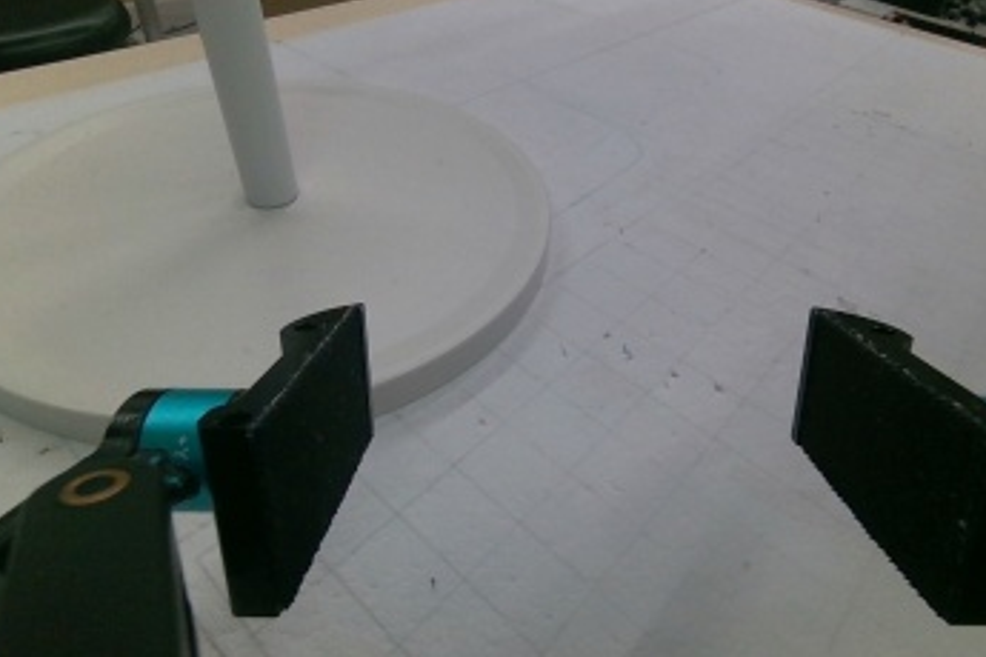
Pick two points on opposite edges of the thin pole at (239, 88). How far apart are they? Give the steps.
Physical span ~ 1.8 cm
Edge pixels: (216, 94), (271, 80)
Apparent span = sqrt((271 - 216)**2 + (94 - 80)**2) = 57 px
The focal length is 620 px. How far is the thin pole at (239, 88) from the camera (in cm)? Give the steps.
Distance from the camera = focal length * physical span / apparent span = 620 * 1.8 / 57 = 19.6 cm
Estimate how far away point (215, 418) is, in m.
0.070
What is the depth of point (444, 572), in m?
0.144
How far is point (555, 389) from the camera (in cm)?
18.8
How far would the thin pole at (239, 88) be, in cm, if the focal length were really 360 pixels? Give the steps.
Distance from the camera = focal length * physical span / apparent span = 360 * 1.8 / 57 = 11.4 cm
